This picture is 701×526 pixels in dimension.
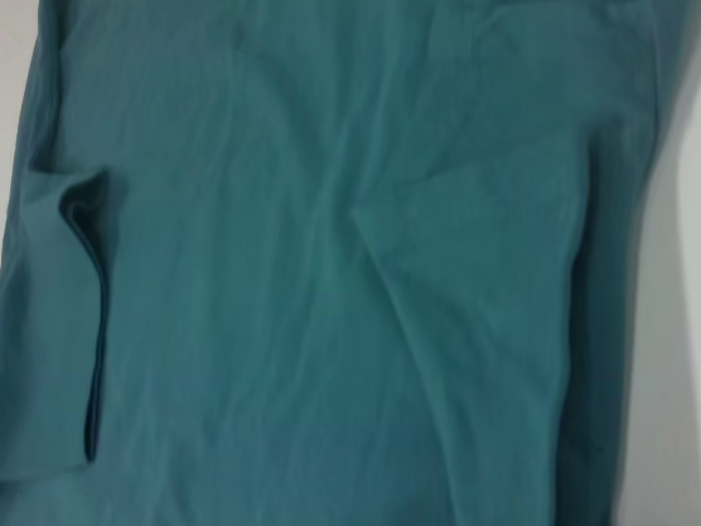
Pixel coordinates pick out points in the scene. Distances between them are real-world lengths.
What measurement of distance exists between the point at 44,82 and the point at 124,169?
13.3 centimetres

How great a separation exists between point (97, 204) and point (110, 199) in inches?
0.42

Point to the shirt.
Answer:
[319, 284]

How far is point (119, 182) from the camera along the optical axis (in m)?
0.438

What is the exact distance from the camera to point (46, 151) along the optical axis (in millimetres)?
509

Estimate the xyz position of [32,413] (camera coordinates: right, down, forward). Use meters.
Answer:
(-0.177, 0.084, 0.428)

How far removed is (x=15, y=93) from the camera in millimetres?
597

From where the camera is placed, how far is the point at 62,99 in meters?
0.518

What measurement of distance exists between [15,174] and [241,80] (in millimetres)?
234

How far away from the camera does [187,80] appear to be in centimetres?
41.8

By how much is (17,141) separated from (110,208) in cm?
14.5

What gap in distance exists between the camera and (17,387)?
17.54 inches

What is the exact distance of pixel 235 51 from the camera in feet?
1.283

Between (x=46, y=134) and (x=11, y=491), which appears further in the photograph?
(x=46, y=134)

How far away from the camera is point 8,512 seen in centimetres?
42.6

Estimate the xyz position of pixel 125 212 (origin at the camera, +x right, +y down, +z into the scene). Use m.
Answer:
(-0.124, -0.028, 0.424)
